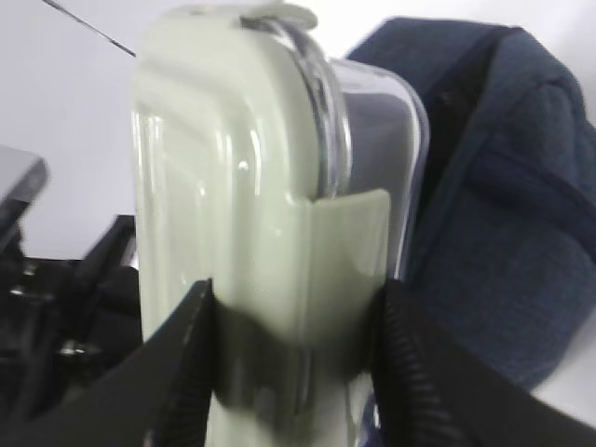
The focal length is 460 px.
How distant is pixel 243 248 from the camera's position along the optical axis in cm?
10.0

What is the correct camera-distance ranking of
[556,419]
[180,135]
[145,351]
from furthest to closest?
1. [180,135]
2. [145,351]
3. [556,419]

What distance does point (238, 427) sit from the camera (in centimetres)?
11.4

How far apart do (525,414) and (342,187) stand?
0.052 meters

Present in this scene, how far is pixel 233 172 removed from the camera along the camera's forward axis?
9.7cm

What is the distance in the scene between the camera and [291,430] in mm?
105

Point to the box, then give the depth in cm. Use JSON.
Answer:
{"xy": [234, 186], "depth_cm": 9.8}

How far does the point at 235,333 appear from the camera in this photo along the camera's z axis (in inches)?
4.17

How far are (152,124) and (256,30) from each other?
0.054 metres

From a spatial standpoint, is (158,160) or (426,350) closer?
(426,350)

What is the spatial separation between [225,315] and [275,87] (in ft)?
0.166

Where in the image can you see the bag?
(521,232)

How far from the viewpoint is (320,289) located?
9.6 cm

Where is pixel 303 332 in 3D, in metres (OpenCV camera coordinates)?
(0.001, 0.027, 0.097)

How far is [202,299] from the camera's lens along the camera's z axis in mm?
100

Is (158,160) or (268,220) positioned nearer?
(268,220)

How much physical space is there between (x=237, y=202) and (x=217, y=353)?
0.113 ft

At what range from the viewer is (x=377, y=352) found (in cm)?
10.2

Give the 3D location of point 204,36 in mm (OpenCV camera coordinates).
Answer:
(-24, -42, 115)
